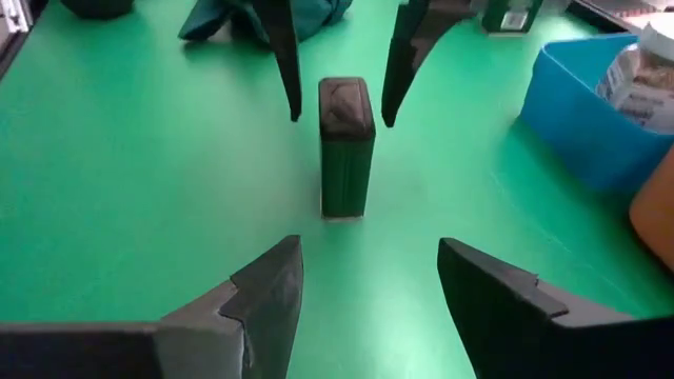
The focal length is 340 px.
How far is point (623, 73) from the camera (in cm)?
24.7
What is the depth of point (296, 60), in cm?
19.2
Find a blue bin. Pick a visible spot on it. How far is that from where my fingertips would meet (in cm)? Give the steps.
Where the fingertips would meet: at (375, 249), depth ≈ 10.9 cm
Blue bin: at (612, 152), depth ≈ 24.9 cm
Forward = object depth - fingertip depth = 24.9 - 10.9 = 14.0 cm
Right of the fingertips ≈ 18.8 cm
Down from the fingertips ≈ -4.7 cm
Total distance = sqrt(forward^2 + right^2 + down^2) = sqrt(14.0^2 + 18.8^2 + (-4.7)^2) = 23.9 cm
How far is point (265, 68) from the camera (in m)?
0.380
